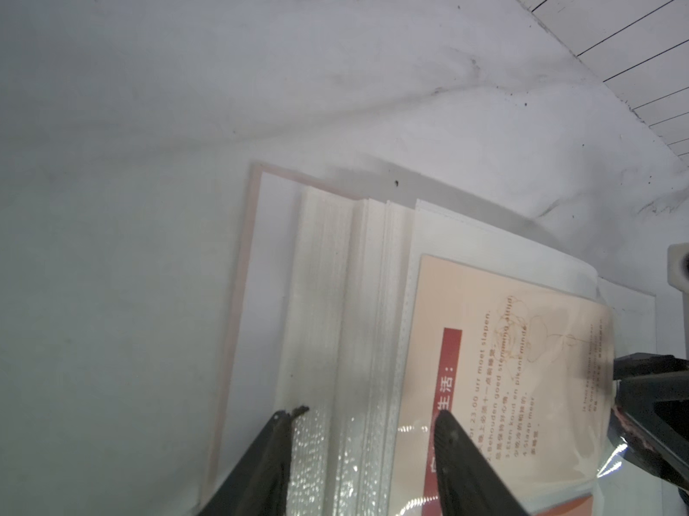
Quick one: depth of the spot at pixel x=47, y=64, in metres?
About 0.08 metres.

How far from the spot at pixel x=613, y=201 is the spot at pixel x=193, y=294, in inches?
About 13 inches.

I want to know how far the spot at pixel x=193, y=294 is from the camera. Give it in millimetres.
About 90 millimetres.

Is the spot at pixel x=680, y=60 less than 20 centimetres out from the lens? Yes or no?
No.

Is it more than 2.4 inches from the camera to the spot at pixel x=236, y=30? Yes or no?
Yes.

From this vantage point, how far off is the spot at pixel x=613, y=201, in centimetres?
About 25 centimetres.

